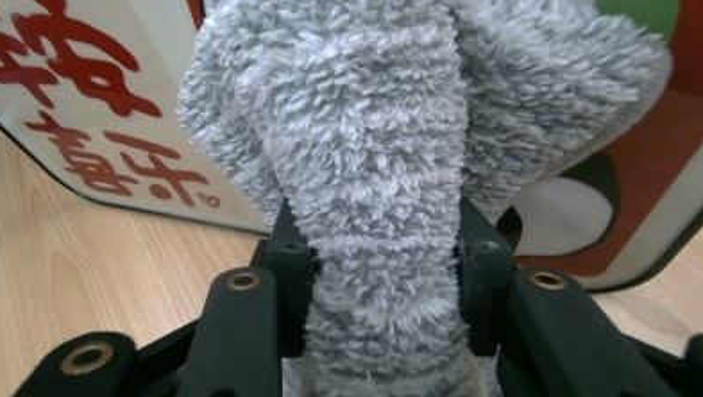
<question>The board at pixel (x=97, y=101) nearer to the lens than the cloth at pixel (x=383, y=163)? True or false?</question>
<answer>false</answer>
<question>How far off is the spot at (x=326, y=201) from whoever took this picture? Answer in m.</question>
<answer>0.080 m</answer>
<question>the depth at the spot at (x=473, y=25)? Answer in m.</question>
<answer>0.076 m</answer>
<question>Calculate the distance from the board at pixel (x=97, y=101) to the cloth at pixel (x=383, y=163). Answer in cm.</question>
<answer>13.9 cm</answer>
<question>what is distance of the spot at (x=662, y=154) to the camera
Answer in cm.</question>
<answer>10.0 cm</answer>
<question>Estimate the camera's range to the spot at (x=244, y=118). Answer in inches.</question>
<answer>3.5 in</answer>
